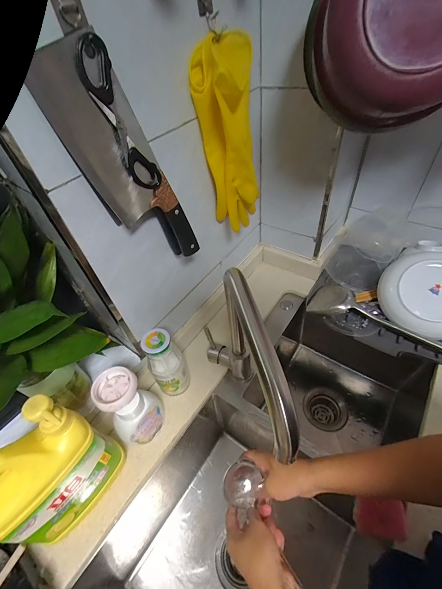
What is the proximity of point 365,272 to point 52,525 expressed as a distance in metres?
0.81

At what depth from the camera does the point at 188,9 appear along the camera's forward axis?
34.1 cm

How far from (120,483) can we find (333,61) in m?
0.68

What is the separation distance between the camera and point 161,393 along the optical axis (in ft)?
1.84

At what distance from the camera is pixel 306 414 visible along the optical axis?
70.4 centimetres

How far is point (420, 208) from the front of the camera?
663 millimetres

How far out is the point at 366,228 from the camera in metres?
0.71

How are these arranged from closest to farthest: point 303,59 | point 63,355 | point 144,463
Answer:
point 63,355
point 303,59
point 144,463

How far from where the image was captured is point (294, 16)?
0.41 m

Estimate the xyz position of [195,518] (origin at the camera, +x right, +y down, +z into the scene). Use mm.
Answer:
(-56, 486, 595)

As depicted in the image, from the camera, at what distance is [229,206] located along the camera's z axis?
0.53 m

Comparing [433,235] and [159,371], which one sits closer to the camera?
[159,371]

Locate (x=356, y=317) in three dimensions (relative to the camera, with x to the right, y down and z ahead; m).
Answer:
(0.313, 0.053, 0.634)

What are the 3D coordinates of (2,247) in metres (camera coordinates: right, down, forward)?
(-0.231, -0.050, 0.290)

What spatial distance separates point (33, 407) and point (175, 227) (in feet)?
0.97

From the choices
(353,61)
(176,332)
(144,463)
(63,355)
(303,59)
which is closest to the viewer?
(353,61)

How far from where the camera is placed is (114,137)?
312mm

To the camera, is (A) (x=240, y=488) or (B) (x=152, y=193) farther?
(A) (x=240, y=488)

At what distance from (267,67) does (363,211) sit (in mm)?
422

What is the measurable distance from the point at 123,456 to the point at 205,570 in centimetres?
31.3

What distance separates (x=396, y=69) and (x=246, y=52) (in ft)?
0.69

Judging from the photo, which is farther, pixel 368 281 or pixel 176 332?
pixel 368 281

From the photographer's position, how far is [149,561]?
560mm
